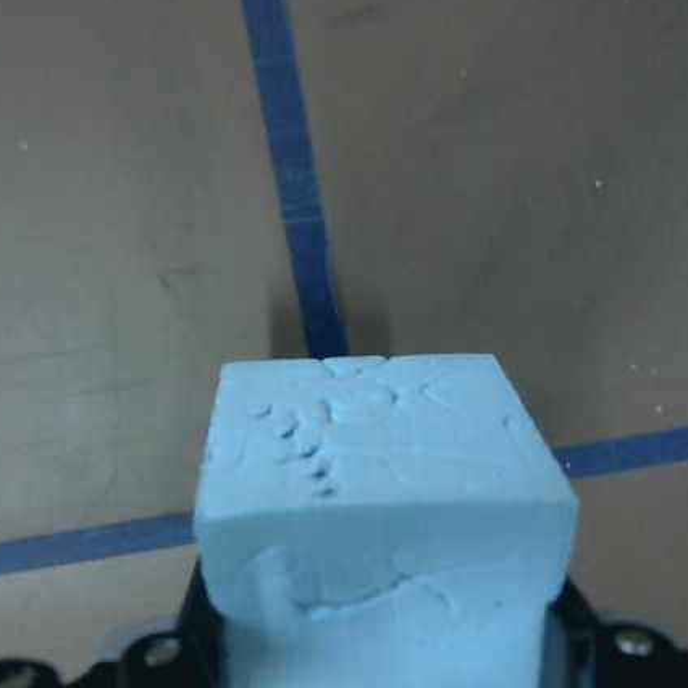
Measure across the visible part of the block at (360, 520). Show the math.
Physical size ≈ 5.8 cm
Edges: (194, 520), (575, 520)
Size in pixels = 575 - 194 = 381 px
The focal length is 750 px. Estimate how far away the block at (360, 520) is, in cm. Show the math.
Distance = focal length * physical size / size in pixels = 750 * 5.8 / 381 = 11.4 cm
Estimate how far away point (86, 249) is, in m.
0.181
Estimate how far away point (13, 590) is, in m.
0.207
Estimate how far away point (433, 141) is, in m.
0.176
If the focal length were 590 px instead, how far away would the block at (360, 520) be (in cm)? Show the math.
Distance = focal length * physical size / size in pixels = 590 * 5.8 / 381 = 9.0 cm
